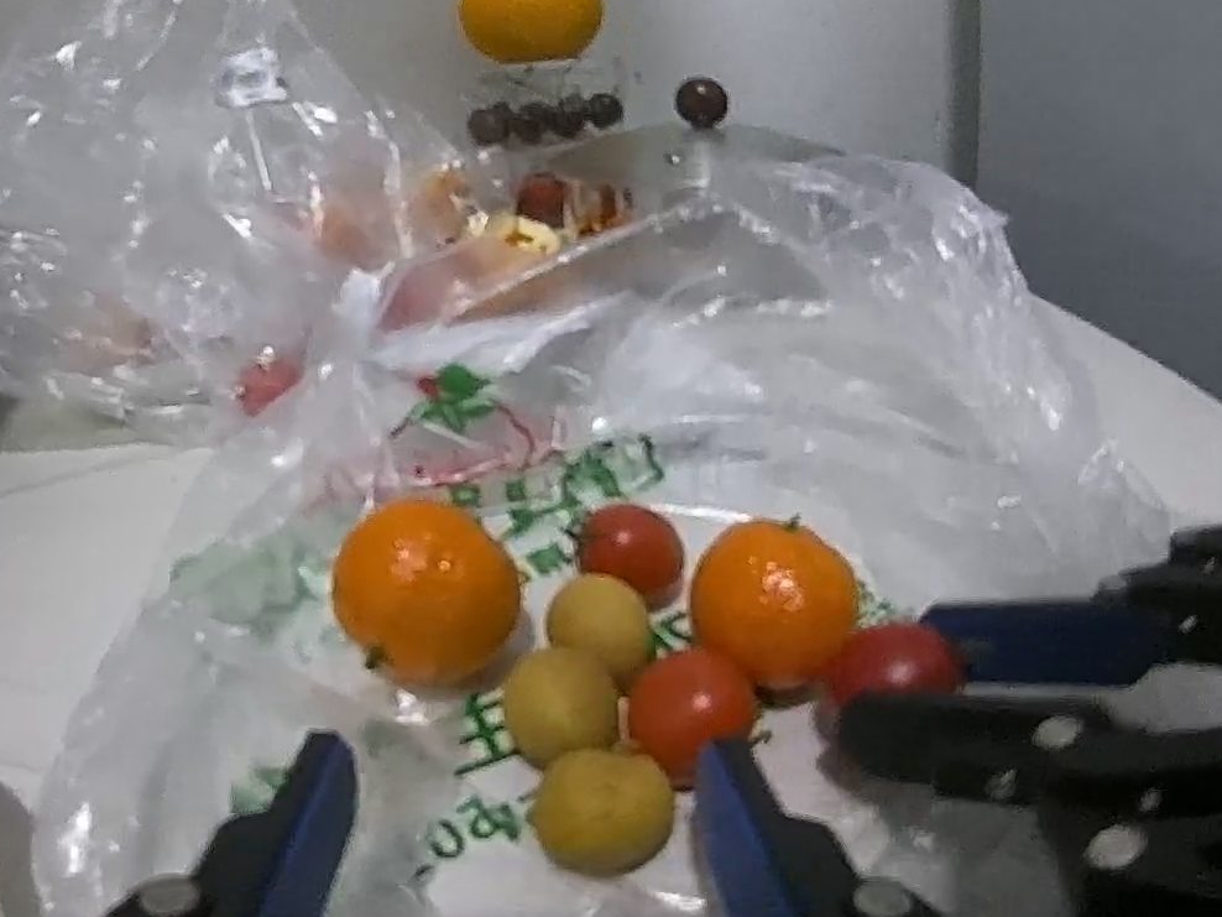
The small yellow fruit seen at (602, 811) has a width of 2.7 cm.
